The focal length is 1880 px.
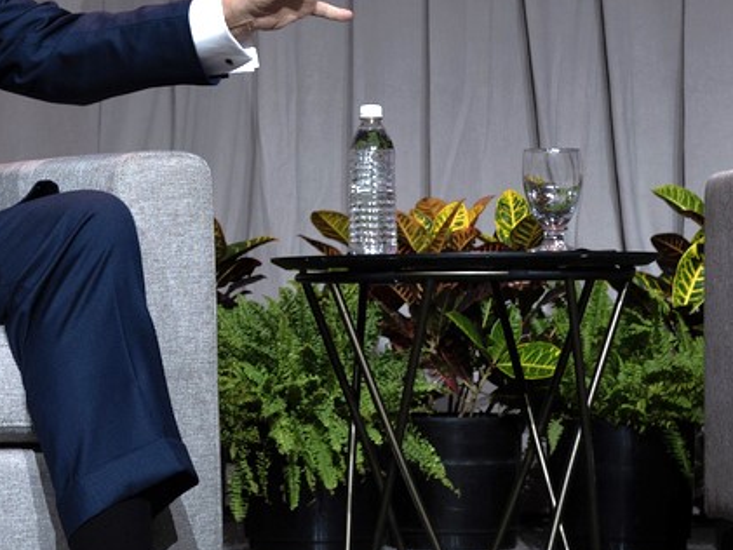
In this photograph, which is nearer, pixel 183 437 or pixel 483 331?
pixel 183 437

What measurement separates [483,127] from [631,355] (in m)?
1.52

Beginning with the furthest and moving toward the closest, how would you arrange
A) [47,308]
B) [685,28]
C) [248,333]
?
[685,28] > [248,333] > [47,308]

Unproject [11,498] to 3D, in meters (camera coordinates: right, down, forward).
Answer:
(-0.40, 0.25, 2.14)

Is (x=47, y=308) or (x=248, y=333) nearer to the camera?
(x=47, y=308)

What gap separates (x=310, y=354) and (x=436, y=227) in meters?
0.55

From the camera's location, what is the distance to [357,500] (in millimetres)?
3777

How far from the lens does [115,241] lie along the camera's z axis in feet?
6.87

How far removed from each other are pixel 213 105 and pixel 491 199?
83cm

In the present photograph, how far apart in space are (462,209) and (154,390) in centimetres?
221

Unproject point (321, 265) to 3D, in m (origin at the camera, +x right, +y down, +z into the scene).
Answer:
(-0.05, -0.01, 2.29)

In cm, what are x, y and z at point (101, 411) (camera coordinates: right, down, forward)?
(-28, 14, 202)

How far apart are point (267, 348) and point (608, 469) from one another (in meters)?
0.71

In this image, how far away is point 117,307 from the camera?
206 centimetres

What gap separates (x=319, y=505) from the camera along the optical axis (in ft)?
12.2

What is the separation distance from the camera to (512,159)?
5.22m

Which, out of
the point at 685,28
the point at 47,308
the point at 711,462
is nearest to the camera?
the point at 47,308

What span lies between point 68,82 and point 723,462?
3.56 ft

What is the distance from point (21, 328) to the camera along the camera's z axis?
210 centimetres

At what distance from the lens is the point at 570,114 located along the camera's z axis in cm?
523

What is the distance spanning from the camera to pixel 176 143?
524 cm

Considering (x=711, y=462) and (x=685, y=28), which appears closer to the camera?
(x=711, y=462)

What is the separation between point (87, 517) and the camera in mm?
1985
